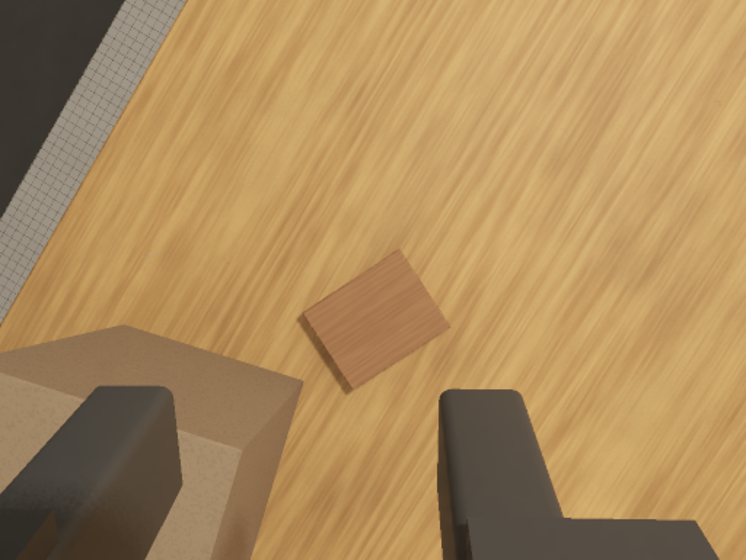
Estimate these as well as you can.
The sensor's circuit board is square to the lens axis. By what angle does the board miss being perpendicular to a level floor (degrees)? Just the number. 86
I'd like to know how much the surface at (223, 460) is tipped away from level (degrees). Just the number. 0
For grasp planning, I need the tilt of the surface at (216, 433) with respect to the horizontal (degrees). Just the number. 89
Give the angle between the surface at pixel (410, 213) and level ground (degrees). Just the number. 0
